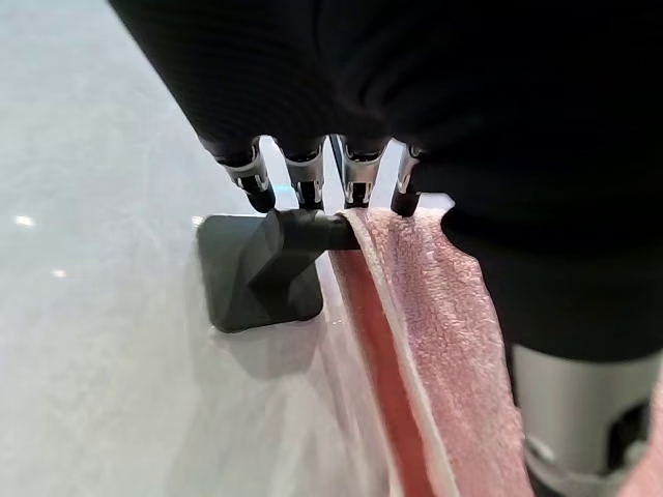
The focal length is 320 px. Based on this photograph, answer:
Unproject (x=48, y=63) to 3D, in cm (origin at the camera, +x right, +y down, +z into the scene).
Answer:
(-16.5, -11.6, 18.2)

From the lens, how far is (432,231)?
223mm

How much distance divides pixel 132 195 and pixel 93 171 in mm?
22

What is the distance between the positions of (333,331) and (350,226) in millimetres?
93

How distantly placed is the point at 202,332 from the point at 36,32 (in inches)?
7.81

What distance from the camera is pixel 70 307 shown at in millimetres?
158

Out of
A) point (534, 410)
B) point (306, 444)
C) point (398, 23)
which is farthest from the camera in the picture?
point (306, 444)

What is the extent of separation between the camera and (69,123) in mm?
180

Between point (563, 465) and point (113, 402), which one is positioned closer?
point (563, 465)

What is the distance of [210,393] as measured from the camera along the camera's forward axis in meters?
0.176

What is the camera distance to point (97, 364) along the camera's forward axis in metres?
0.156

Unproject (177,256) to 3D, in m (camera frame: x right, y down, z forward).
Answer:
(-0.092, -0.006, 0.187)

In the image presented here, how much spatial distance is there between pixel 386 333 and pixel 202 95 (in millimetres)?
124

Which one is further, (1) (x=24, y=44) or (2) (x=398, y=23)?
(1) (x=24, y=44)

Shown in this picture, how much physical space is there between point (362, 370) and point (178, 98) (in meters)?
0.187

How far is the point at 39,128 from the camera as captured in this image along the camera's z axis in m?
0.172

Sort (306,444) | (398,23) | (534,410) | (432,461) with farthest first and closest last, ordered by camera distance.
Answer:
(306,444), (432,461), (534,410), (398,23)

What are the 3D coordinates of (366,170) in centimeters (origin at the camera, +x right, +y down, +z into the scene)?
(1.1, -4.0, 13.3)

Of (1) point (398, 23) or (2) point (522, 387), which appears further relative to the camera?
(2) point (522, 387)

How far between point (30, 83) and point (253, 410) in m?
0.218

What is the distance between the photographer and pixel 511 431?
0.190m

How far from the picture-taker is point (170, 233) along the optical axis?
189mm

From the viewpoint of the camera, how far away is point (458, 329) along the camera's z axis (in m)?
0.208
